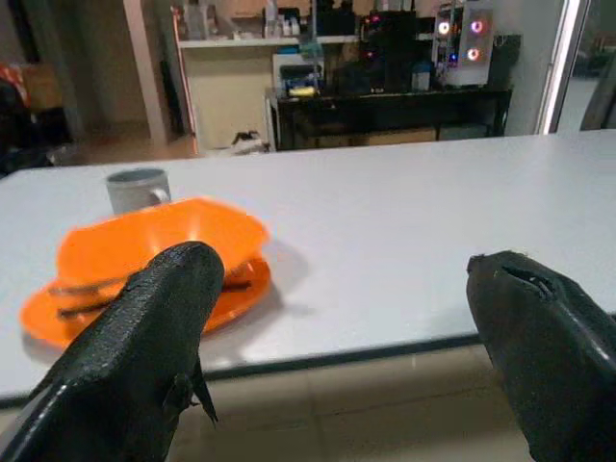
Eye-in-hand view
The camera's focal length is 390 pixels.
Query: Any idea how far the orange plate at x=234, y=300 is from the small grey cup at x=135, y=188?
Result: About 22.6 cm
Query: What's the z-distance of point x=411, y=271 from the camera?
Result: About 42.1 cm
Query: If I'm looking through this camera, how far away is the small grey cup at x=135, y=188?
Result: About 49.1 cm
